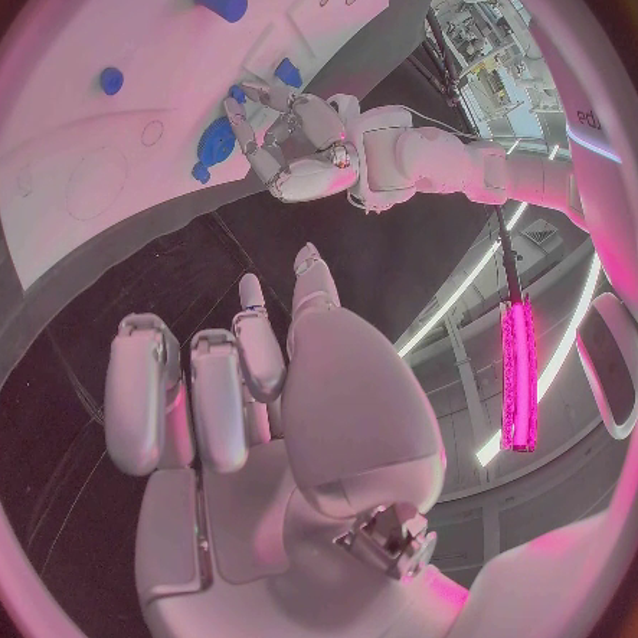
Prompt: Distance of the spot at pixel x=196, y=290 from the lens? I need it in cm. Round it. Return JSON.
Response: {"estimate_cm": 70}

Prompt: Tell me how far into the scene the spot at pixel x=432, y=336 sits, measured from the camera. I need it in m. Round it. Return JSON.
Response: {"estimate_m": 2.93}

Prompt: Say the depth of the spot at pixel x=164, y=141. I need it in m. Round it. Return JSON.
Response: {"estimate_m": 0.13}

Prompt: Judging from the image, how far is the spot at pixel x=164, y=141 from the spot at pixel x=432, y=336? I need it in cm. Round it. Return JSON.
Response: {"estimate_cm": 348}

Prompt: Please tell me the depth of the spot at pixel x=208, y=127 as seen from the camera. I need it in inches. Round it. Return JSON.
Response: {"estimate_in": 7}

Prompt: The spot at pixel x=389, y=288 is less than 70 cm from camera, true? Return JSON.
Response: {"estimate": false}

